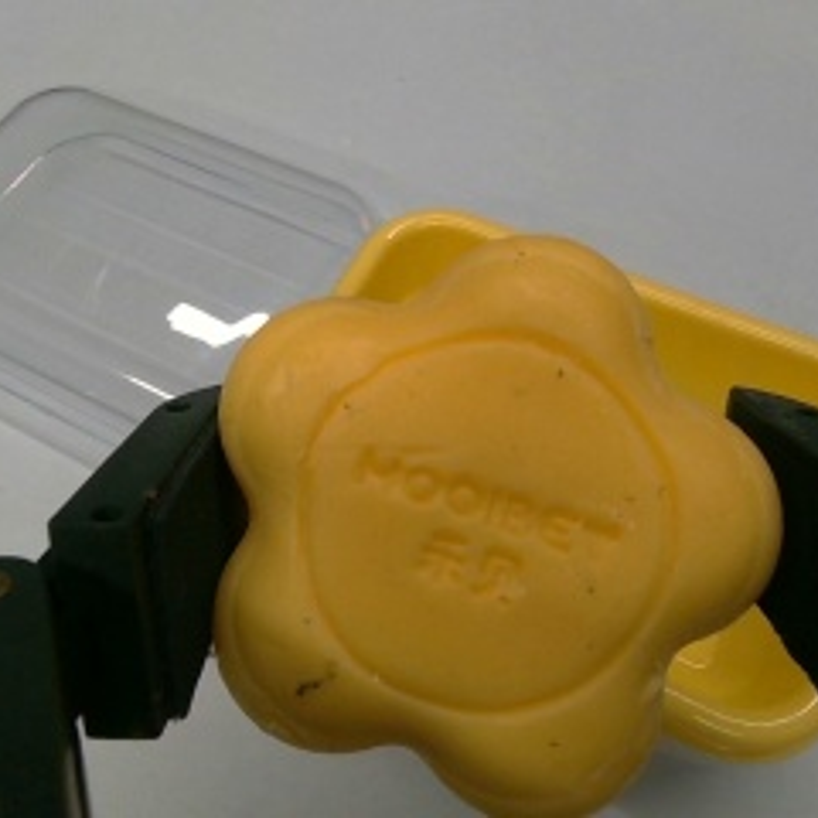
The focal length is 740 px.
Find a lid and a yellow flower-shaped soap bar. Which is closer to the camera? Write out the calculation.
Lid: pixel (114, 236), depth ≈ 23.2 cm
Yellow flower-shaped soap bar: pixel (516, 512), depth ≈ 6.9 cm
Compare the depths: 6.9 < 23.2
Closer to the camera: yellow flower-shaped soap bar
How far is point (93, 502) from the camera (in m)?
0.068
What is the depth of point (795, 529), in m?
0.080
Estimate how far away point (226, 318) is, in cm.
21.7
